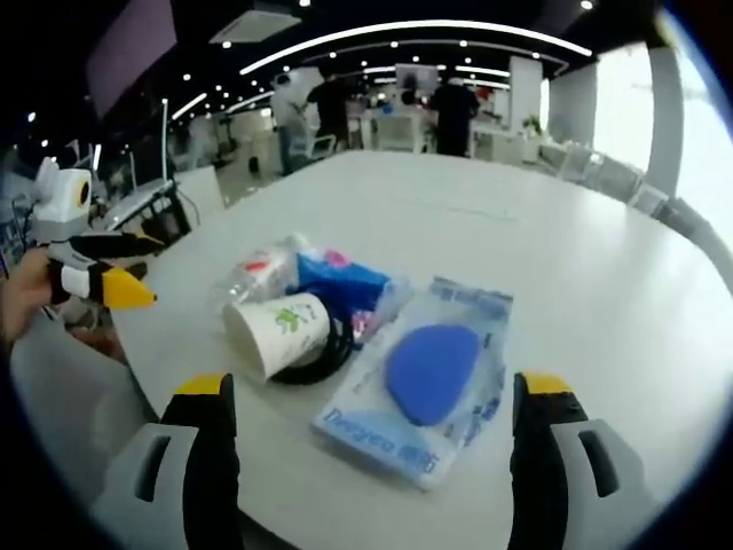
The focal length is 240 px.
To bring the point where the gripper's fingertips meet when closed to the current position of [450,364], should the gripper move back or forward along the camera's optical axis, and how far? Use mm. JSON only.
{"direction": "forward", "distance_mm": 66}

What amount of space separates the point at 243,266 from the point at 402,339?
0.200m

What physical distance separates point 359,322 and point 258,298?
0.390ft

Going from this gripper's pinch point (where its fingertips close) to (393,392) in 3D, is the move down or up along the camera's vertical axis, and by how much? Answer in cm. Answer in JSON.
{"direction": "down", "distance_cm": 4.4}

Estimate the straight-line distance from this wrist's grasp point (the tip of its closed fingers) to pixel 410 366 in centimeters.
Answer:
7.7

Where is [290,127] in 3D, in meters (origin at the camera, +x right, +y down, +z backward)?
(-1.153, -2.035, -2.905)

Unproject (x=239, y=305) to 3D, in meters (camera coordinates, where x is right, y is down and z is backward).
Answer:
(-0.104, 0.028, -0.171)

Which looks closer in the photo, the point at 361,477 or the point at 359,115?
the point at 361,477

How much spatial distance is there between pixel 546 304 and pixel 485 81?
238.11 inches

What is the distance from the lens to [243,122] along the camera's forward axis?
402.4cm

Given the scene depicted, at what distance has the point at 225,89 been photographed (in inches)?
136.92

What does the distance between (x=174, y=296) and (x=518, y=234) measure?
2.036 ft

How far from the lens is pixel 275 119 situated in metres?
2.970

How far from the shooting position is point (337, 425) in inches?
5.85

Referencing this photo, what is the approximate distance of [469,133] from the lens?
2.178 metres

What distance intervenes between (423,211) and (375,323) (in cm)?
31.3

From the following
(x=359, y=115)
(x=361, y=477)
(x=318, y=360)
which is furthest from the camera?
(x=359, y=115)

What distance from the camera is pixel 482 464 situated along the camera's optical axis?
128 millimetres

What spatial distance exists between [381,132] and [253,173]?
3293 millimetres

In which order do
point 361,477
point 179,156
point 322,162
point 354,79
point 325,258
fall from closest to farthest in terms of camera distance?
1. point 361,477
2. point 325,258
3. point 322,162
4. point 354,79
5. point 179,156

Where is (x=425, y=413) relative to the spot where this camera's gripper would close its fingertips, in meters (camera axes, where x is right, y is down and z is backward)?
(0.030, 0.054, -0.032)

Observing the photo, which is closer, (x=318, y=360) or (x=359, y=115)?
(x=318, y=360)

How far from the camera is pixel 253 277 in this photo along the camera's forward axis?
253 mm

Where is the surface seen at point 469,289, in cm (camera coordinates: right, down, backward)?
(10.9, 2.1, -25.6)

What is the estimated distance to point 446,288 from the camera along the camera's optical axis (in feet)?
0.884

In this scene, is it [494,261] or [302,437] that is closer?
[302,437]

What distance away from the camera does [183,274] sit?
356 mm
